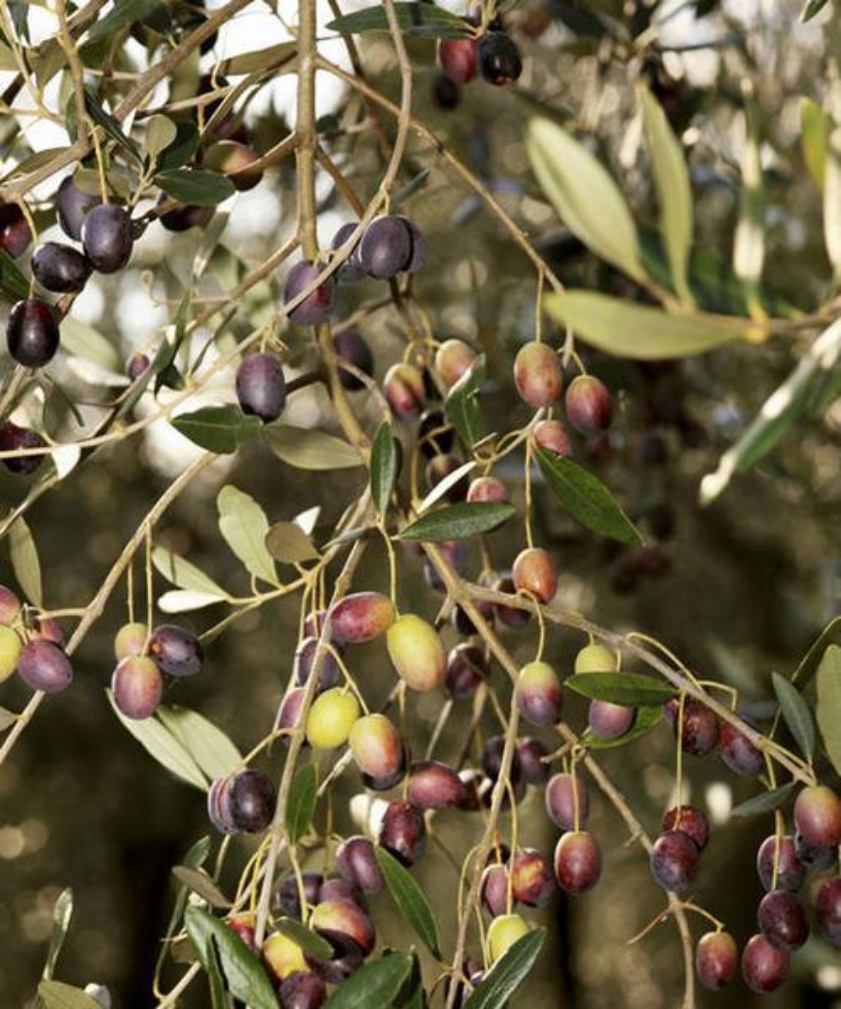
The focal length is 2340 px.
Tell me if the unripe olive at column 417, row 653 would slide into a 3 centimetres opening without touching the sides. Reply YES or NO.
YES

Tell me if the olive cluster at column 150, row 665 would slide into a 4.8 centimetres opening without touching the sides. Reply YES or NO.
YES

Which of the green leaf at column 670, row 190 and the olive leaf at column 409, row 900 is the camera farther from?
The olive leaf

